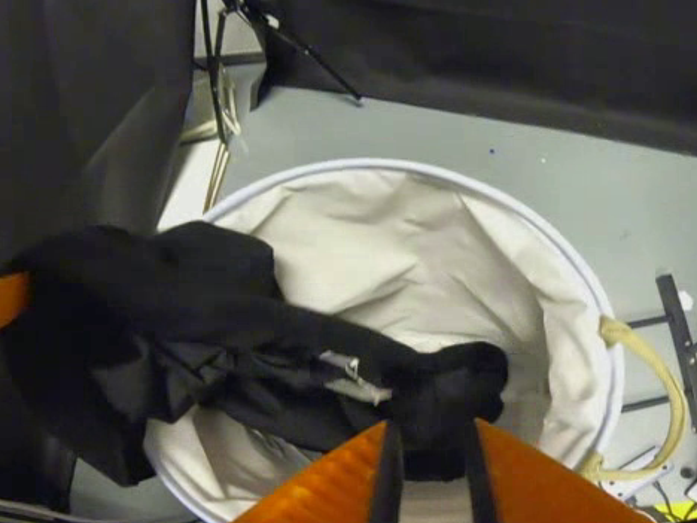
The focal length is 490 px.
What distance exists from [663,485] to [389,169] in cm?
78.8

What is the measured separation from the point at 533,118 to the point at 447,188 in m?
0.673

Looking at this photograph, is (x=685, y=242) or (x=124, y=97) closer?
(x=685, y=242)

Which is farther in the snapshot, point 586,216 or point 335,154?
point 335,154

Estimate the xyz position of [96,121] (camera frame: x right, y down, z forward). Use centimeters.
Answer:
(-63.7, -36.2, 101.2)

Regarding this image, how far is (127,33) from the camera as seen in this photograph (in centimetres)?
86.9

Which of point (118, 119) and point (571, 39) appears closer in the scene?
point (571, 39)

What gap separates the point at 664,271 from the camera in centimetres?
81.2

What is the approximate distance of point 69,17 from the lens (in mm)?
779

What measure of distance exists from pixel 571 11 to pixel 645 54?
18.9cm

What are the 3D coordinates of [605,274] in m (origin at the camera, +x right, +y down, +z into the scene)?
(0.506, 0.041, 0.849)

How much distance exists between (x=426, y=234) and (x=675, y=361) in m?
0.597

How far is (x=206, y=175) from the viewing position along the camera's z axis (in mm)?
1209

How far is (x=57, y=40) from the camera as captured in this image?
830 millimetres

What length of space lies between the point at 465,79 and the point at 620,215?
19.39 inches

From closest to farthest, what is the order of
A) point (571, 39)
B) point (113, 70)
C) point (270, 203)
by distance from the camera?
point (270, 203)
point (571, 39)
point (113, 70)

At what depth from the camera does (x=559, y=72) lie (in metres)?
0.867

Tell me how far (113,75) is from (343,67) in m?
0.579

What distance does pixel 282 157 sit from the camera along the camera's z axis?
1.154 meters

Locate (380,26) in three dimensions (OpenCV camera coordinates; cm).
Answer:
(5.5, -57.5, 91.7)

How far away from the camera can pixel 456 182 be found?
1.467ft

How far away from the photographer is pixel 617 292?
83.0 cm

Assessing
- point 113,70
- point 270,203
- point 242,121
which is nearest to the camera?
point 270,203
